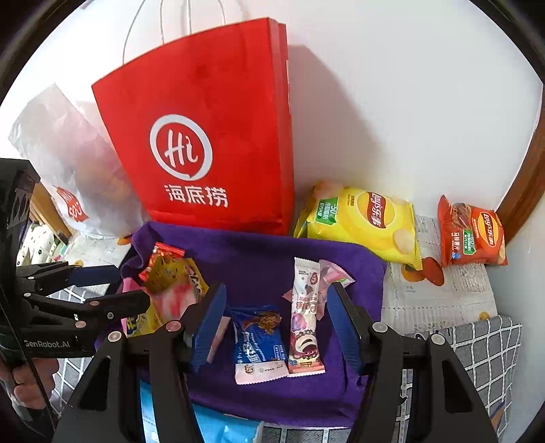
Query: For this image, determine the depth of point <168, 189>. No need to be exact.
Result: Maybe 25 centimetres.
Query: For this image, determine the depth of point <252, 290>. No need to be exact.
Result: Maybe 25 centimetres.
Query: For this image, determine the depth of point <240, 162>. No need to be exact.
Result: Maybe 20 centimetres.
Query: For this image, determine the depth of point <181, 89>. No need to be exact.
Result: Maybe 14 centimetres.
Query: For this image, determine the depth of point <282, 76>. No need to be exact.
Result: Maybe 16 centimetres.
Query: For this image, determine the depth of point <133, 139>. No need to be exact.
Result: Maybe 19 centimetres.
